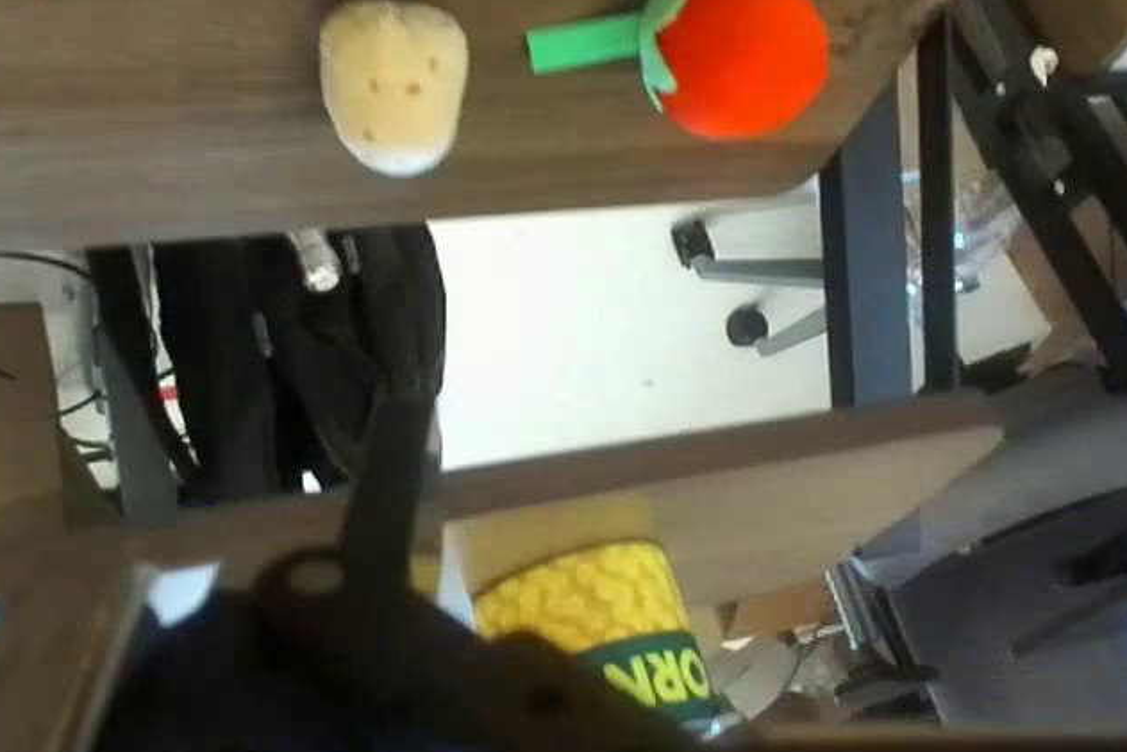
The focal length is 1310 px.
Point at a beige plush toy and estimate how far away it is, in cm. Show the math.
Pixel: (390, 40)
Opposite edges: (393, 0), (393, 175)
Span in the image = 175 - 0 = 175 px
Actual span ≈ 4.7 cm
Depth = focal length * actual span / span in the image = 1310 * 4.7 / 175 = 35.2 cm
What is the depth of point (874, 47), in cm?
43.0
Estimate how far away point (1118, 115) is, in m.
1.401
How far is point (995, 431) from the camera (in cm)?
40.6
